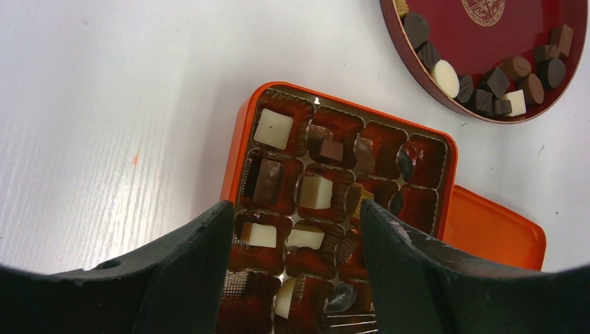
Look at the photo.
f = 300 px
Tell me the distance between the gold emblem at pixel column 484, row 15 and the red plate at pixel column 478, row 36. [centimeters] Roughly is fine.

3

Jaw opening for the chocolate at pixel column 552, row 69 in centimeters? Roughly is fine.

3

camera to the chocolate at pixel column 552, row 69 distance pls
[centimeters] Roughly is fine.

36

